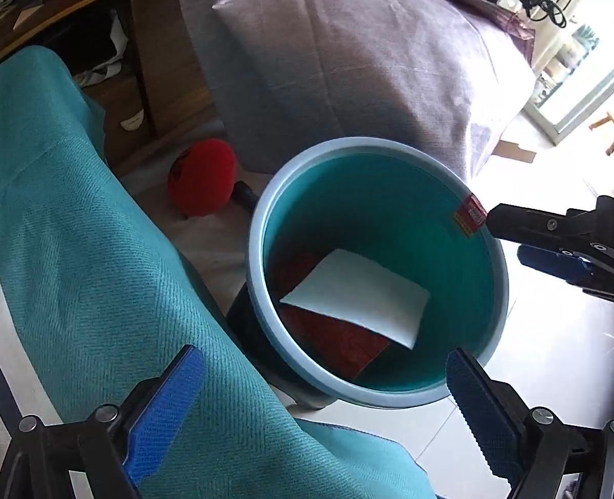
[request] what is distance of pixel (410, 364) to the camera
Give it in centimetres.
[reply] Approximately 30.1 centimetres.
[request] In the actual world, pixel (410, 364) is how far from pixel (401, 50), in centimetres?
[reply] Just about 33.9 centimetres.
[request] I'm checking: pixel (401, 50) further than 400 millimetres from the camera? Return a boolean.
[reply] false
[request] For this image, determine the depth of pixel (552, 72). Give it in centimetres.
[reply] I'd say 103.7 centimetres.
